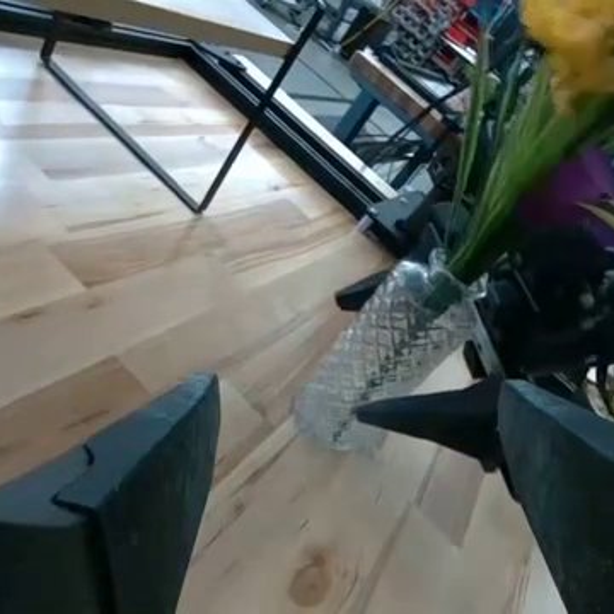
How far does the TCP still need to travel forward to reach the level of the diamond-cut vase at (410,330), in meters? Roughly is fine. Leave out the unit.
0.17
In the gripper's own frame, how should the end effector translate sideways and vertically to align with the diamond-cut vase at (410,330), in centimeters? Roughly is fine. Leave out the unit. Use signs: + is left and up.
[-4, -5]
